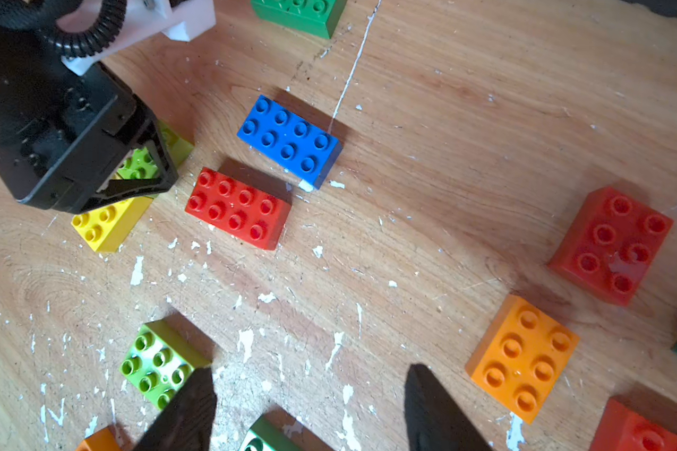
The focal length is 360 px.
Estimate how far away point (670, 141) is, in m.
0.200
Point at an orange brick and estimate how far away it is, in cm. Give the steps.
Location: (518, 361)
Opposite edges: (496, 398), (546, 315)
Size in the image = sqrt((546 - 496)**2 + (398 - 315)**2) = 97 px
Actual size ~ 4.7 cm
Distance = focal length * actual size / size in the image = 360 * 4.7 / 97 = 17.4 cm
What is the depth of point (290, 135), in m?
0.235
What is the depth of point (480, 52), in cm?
23.5
